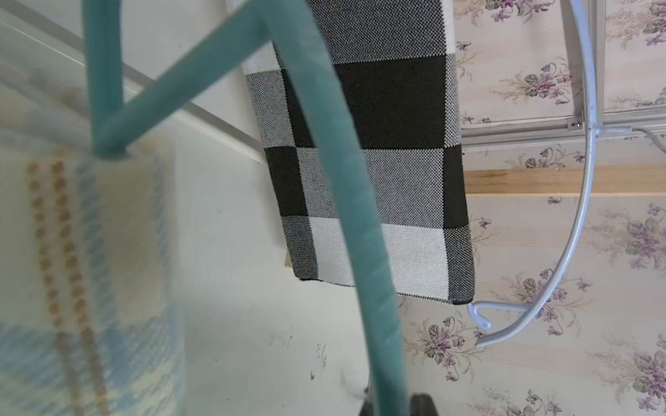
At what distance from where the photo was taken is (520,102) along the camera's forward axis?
661 millimetres

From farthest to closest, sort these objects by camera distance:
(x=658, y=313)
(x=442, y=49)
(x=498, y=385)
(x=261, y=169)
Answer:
(x=498, y=385)
(x=658, y=313)
(x=261, y=169)
(x=442, y=49)

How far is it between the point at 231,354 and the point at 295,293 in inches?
4.48

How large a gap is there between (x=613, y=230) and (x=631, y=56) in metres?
0.28

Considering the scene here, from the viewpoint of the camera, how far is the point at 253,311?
48.3cm

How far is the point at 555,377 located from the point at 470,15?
0.59 meters

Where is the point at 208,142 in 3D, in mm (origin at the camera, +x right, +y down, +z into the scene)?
(-129, -67, 432)

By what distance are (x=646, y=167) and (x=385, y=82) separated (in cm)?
25.6

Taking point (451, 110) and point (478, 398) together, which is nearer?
point (451, 110)

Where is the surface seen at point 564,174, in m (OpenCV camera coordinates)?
(0.235, -0.032, 0.340)

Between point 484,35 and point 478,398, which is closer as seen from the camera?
point 484,35

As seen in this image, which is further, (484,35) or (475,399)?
(475,399)

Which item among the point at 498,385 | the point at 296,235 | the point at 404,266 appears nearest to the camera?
the point at 404,266

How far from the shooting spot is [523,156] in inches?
28.55

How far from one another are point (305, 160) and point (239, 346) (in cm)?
22.8

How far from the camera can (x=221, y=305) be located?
1.466ft

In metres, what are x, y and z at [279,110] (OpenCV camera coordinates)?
(-0.050, -0.091, 0.383)

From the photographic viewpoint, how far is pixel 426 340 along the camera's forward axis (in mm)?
749

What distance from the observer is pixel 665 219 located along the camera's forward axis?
1.826 feet

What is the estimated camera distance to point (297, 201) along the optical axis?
41.0cm

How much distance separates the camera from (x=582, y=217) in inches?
10.66

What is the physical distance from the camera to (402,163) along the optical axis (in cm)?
32.4

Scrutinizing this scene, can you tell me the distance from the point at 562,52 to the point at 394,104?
1.342 feet
